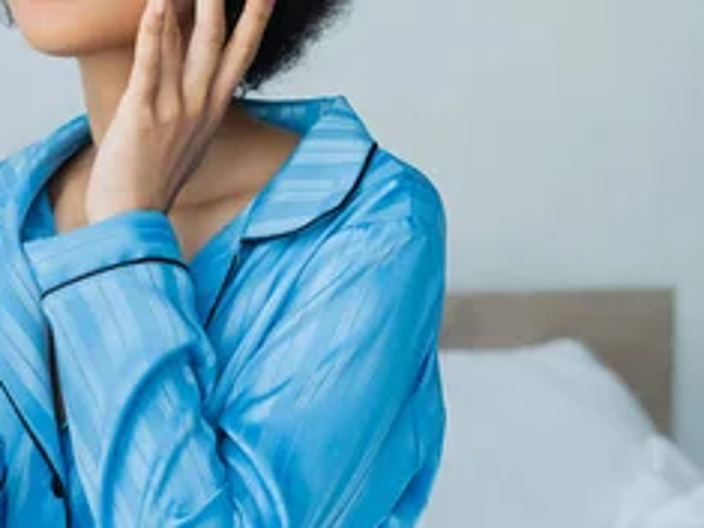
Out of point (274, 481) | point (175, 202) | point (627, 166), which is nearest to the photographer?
point (274, 481)

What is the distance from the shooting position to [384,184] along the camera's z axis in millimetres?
1106

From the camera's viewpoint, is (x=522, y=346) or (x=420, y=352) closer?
(x=420, y=352)

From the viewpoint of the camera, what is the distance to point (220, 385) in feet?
3.49

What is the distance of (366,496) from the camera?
1.06m

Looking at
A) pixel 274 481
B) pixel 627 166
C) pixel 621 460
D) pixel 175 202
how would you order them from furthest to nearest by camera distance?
1. pixel 627 166
2. pixel 621 460
3. pixel 175 202
4. pixel 274 481

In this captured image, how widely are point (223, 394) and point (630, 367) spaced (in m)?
1.48

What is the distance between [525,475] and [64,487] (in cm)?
101

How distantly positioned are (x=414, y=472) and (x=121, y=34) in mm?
303

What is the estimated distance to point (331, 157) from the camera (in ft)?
3.68

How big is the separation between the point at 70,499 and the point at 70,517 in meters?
0.01

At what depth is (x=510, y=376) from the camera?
7.10 ft

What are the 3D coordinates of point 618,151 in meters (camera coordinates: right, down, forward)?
(0.34, -0.15, 2.53)

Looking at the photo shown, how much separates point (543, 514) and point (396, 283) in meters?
1.03

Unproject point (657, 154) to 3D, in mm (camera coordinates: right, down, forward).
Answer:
(398, -144, 2571)

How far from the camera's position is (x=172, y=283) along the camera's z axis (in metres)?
1.03

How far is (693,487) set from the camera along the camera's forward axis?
7.04 feet

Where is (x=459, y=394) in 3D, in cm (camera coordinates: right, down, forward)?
(11, 14, 211)

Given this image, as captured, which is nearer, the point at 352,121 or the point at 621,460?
the point at 352,121

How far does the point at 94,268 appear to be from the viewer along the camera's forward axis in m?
1.03

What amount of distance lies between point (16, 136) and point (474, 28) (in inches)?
25.2

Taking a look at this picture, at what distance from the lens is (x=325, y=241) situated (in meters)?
1.09
